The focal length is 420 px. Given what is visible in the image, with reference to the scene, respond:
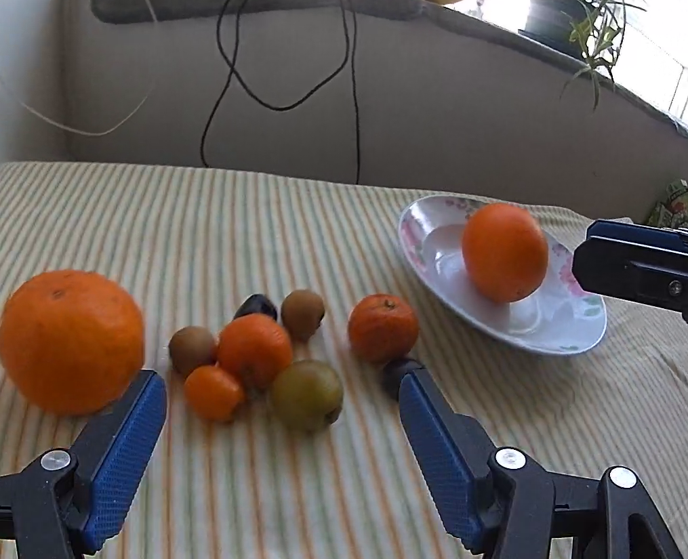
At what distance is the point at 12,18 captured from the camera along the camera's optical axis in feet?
0.84

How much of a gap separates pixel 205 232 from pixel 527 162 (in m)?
0.59

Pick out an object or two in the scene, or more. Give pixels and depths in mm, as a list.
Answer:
- mandarin (382, 327): 220 mm
- striped cloth (224, 529): 144 mm
- floral white plate (555, 333): 276 mm
- green fruit (306, 394): 180 mm
- potted plant (572, 4): 469 mm

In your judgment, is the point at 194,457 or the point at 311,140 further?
the point at 311,140

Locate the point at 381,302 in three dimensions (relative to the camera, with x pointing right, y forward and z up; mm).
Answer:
(21, 229, -13)

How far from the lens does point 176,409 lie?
18.2 centimetres

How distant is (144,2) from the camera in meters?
0.38

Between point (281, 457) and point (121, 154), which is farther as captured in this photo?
point (121, 154)

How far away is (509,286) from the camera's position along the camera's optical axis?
10.56 inches

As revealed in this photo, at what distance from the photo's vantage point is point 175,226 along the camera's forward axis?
0.939 ft

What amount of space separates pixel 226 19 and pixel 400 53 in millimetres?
234

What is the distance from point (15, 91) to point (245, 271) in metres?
0.34

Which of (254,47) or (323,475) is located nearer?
(323,475)

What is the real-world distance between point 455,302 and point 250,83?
394 mm

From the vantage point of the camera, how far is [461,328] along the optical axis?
0.907 feet

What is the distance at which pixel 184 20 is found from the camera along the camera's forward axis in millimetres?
413

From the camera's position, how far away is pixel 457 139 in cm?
60.8

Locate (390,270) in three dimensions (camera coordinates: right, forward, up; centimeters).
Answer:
(3.5, 30.6, 0.7)
